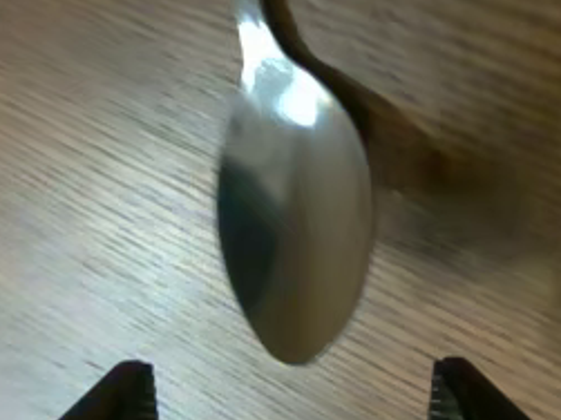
Input: what depth is point x=423, y=304 at
I need it in m. Number only.
Output: 0.110
Input: Distance between point x=94, y=157 and point x=48, y=1 please
I need it in m. Number only.
Output: 0.029
Input: Looking at this photo, what's the depth of point x=48, y=1 (m)? Number only.
Output: 0.124
Input: please estimate depth for point x=70, y=356
I need it in m. Number only.
Output: 0.163
Input: Which has the larger depth value, point x=94, y=157 or point x=428, y=280?
Output: point x=94, y=157
Input: Is point x=255, y=273 out past 0.08 metres from the camera? Yes or no?
Output: Yes
Input: How far into the scene is point x=298, y=14, counting from the camera (m)? Number only.
Output: 0.100
